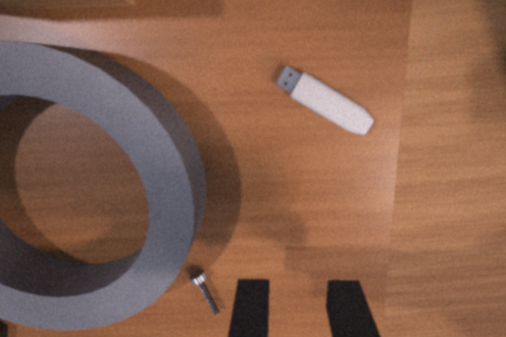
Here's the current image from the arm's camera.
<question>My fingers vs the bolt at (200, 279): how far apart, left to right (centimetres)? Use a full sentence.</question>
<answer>Measured left/right from the fingertips, the bolt at (200, 279) sits 4.2cm left.</answer>
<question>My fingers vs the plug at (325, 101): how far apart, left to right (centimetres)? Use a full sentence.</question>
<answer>Measured left/right from the fingertips, the plug at (325, 101) sits 1.1cm right.</answer>
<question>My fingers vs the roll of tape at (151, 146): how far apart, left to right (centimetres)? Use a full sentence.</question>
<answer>Measured left/right from the fingertips, the roll of tape at (151, 146) sits 4.9cm left.</answer>
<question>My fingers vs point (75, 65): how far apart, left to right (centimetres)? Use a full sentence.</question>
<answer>Measured left/right from the fingertips, point (75, 65) sits 6.9cm left.</answer>
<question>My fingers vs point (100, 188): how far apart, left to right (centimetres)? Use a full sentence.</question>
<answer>Measured left/right from the fingertips, point (100, 188) sits 8.2cm left.</answer>
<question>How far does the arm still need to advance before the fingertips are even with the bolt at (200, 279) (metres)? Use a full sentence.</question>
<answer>The axial distance from the jaws to the bolt at (200, 279) is 0.022m.</answer>
